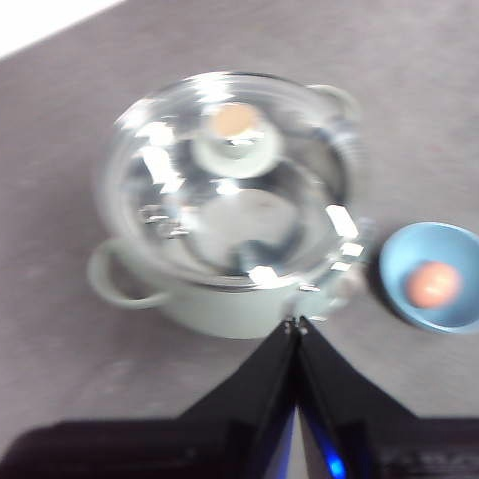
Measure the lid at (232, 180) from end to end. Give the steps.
Actual span ≈ 22.9 cm
Edge pixels: (98, 182), (357, 179)
Span in the image = √((357 - 98)² + (182 - 179)²) = 259 px
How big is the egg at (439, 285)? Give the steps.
Actual span ≈ 5.6 cm
Edge pixels: (406, 285), (460, 285)
Span in the image = 460 - 406 = 54 px
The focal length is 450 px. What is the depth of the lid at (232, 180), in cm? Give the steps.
Depth = focal length × actual span / span in the image = 450 × 22.9 / 259 = 39.8 cm
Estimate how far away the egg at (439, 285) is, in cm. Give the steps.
Depth = focal length × actual span / span in the image = 450 × 5.6 / 54 = 46.7 cm
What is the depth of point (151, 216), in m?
0.401
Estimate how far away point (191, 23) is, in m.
0.704
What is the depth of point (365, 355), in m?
0.467
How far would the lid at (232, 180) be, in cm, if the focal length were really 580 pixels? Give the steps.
Depth = focal length × actual span / span in the image = 580 × 22.9 / 259 = 51.3 cm
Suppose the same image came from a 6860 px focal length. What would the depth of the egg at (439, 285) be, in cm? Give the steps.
Depth = focal length × actual span / span in the image = 6860 × 5.6 / 54 = 711.4 cm
